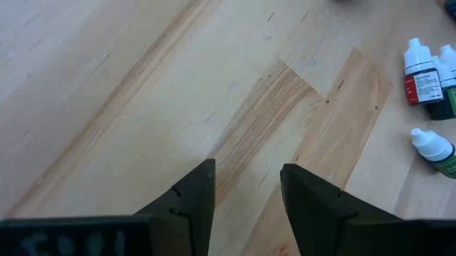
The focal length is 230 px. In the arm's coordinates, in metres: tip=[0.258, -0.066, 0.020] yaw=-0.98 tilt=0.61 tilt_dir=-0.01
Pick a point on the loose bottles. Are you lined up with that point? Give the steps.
Loose bottles: at (427, 80)
Going straight down, the gripper lands at: (236, 169)
Error right in the picture ≈ 0.132 m
Error up in the picture ≈ 0.061 m
Picture right, in the arm's axes = (cos(yaw), sin(yaw)) = (cos(-0.98), sin(-0.98)) = (0.557, -0.830)
Picture up, in the arm's axes = (-sin(yaw), cos(yaw)) = (0.830, 0.557)
Move = error right * picture right + error up * picture up = 0.132 * (0.557, -0.830) + 0.061 * (0.830, 0.557) = (0.124, -0.076) m
Target = tip + move = (0.258, -0.066) + (0.124, -0.076) = (0.382, -0.142) m
Distance to move = sqrt(0.124^2 + (-0.076)^2) = 0.145 m
Lined up (within 0.02 m)? 0.145 >= 0.02, so no
